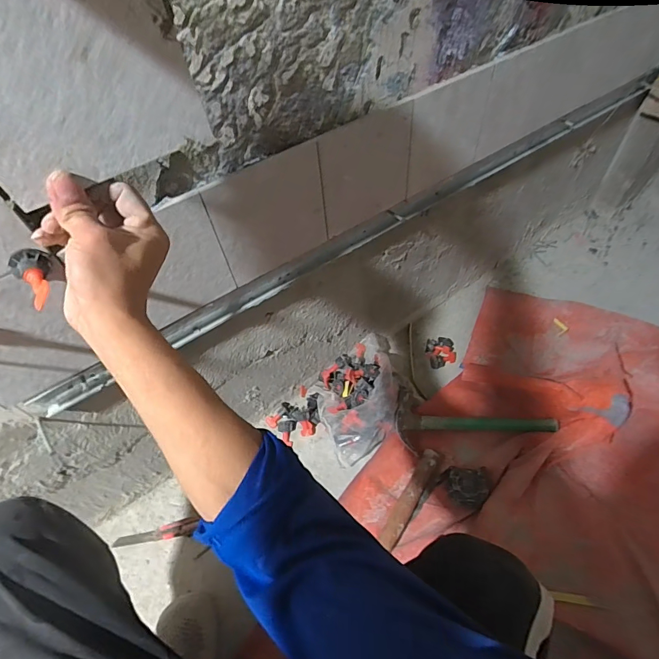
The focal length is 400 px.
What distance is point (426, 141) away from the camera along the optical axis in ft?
1.868

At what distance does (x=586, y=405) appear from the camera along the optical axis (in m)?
0.684

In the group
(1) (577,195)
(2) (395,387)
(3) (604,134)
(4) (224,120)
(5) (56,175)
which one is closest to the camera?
(5) (56,175)

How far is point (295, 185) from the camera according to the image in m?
0.495

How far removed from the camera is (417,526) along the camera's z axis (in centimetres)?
69.8

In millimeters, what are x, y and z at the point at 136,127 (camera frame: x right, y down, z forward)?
(-139, -145, 296)

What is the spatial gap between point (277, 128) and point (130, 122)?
206 mm

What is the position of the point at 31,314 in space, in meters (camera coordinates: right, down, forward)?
(-0.302, -0.015, 0.413)

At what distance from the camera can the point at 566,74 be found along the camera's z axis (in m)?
0.653

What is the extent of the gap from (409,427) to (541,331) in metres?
0.401

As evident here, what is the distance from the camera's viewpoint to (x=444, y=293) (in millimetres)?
958

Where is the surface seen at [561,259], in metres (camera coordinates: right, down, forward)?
(0.598, -0.178, 1.017)

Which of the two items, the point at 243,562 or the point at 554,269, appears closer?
the point at 243,562

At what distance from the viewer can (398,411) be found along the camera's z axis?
0.776 m

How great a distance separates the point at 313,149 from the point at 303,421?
53.5 centimetres

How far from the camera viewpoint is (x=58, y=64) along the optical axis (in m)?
0.253

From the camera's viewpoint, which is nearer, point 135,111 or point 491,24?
point 135,111

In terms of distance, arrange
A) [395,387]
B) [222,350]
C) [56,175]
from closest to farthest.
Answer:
[56,175] < [222,350] < [395,387]

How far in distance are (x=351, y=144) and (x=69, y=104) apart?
1.033 ft

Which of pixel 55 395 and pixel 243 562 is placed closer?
pixel 243 562

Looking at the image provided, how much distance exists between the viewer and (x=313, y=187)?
0.510 metres

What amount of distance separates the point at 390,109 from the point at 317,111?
97 millimetres

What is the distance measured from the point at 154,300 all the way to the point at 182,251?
7.1 cm
